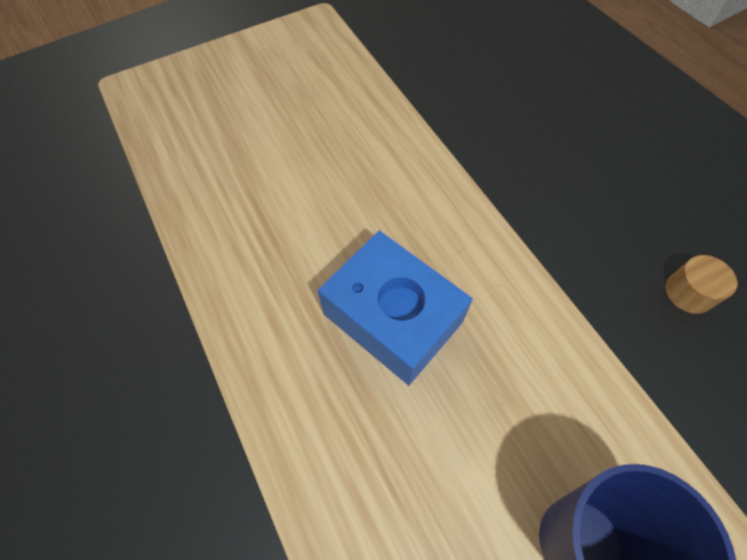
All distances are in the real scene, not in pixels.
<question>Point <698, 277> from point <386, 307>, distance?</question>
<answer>21.4 cm</answer>
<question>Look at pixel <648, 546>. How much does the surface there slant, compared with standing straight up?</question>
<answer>7 deg</answer>
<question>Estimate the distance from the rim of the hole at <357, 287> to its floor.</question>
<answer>0.6 cm</answer>
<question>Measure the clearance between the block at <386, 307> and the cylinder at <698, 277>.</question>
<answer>15.2 cm</answer>
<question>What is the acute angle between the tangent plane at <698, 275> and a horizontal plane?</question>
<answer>0 deg</answer>
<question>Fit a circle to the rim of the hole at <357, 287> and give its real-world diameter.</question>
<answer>0.7 cm</answer>
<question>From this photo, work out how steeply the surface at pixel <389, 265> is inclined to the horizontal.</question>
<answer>0 deg</answer>
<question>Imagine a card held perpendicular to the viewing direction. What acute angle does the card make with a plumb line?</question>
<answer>63 deg</answer>
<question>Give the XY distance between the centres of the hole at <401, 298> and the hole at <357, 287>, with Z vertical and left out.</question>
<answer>2.9 cm</answer>
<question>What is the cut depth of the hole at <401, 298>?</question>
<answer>1.5 cm</answer>
